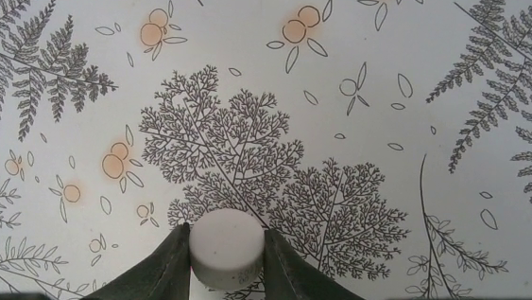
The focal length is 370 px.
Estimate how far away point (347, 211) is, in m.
0.149
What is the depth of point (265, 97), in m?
0.153
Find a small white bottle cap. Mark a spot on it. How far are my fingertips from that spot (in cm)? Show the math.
Where the fingertips would meet: at (229, 236), depth ≈ 14.9 cm
Small white bottle cap: at (228, 237), depth ≈ 13.7 cm
Forward = object depth - fingertip depth = 13.7 - 14.9 = -1.2 cm
Right of the fingertips ≈ 0.0 cm
Down from the fingertips ≈ -0.1 cm
Straight-line distance = √(forward² + right² + down²) = √((-1.2)² + 0.0² + (-0.1)²) = 1.2 cm
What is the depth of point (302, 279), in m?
0.093
